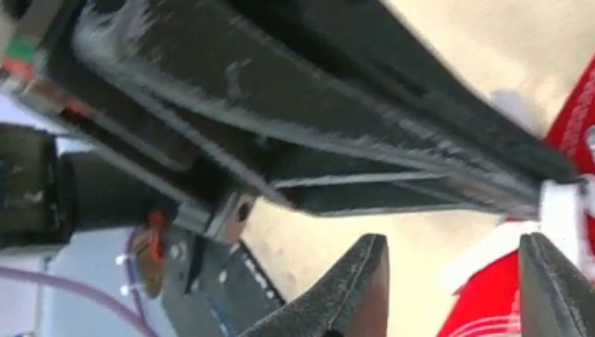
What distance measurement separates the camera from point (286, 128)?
15.6cm

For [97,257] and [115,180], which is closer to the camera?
[115,180]

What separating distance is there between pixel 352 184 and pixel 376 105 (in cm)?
4.7

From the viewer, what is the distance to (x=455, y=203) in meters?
0.195

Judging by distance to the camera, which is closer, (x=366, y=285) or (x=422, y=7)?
(x=366, y=285)

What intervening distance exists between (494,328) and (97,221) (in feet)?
1.365

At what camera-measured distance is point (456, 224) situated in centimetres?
29.9

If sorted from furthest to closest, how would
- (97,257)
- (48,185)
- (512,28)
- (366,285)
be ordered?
(97,257) > (48,185) > (512,28) > (366,285)

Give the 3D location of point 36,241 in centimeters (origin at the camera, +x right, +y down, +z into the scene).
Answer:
(-17.1, 4.9, 53.0)

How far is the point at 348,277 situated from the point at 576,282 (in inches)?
1.42

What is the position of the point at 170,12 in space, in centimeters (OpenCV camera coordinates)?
(-2.2, -2.8, 13.8)

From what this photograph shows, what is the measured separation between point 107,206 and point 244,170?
0.404 m

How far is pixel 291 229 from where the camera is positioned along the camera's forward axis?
1.404 ft

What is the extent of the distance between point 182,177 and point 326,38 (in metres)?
0.058

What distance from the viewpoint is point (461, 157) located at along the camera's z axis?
0.170 m

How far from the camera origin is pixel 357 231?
36.7cm

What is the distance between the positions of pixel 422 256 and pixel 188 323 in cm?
29.1

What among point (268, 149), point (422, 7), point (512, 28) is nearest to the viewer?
point (268, 149)

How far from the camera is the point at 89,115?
0.150 metres

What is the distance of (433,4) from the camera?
0.984ft

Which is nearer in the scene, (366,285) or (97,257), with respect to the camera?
(366,285)

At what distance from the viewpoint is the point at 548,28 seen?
0.806 ft

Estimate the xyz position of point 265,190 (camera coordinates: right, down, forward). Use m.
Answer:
(-0.008, 0.006, 0.203)
